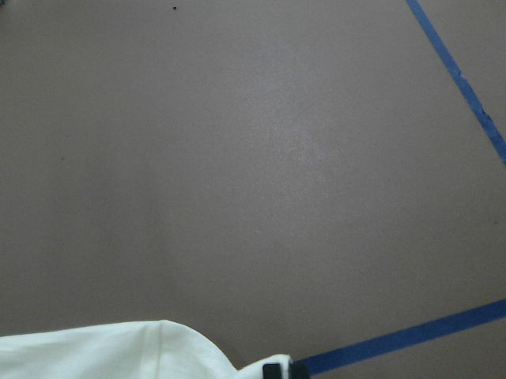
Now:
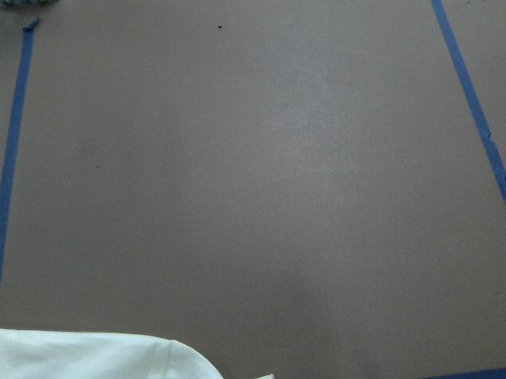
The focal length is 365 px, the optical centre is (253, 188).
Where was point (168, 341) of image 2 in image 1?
[157, 322]
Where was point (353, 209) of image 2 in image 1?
[336, 161]
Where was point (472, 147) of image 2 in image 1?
[445, 86]
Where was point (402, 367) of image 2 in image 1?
[413, 311]
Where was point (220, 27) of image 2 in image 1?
[174, 8]
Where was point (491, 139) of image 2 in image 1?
[462, 76]
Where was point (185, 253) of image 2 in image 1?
[165, 230]
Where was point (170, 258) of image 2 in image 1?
[150, 238]
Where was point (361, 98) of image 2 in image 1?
[327, 55]
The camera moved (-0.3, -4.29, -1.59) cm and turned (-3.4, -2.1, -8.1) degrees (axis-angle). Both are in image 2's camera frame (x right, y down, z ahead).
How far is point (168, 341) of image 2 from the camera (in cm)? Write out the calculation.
Same point in image 1: (157, 322)
Lens distortion: small
Corrected for the turn = (157, 322) rotated by (3.4, 2.1, 8.1) degrees = (157, 283)
Parallax in y = 283 - 341 = -58 px
Pixels from centre = 283 - 188 = 95 px
Depth = (focal length · move down - pixels from centre · move ahead) / parallax = (365 · (-4.29) - 95 · (-1.59)) / (-58) = (-1565.85 - (-151.05)) / (-58) = -1414.8 / (-58) = 24.4 cm
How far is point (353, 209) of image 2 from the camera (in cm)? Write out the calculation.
Same point in image 1: (336, 161)
Lens distortion: small
Corrected for the turn = (336, 161) rotated by (3.4, 2.1, 8.1) degrees = (355, 152)
Parallax in y = 152 - 209 = -57 px
Pixels from centre = 152 - 188 = -36 px
Depth = (focal length · move down - pixels from centre · move ahead) / parallax = (365 · (-4.29) - (-36) · (-1.59)) / (-57) = (-1565.85 - 57.24) / (-57) = -1623.09 / (-57) = 28.5 cm
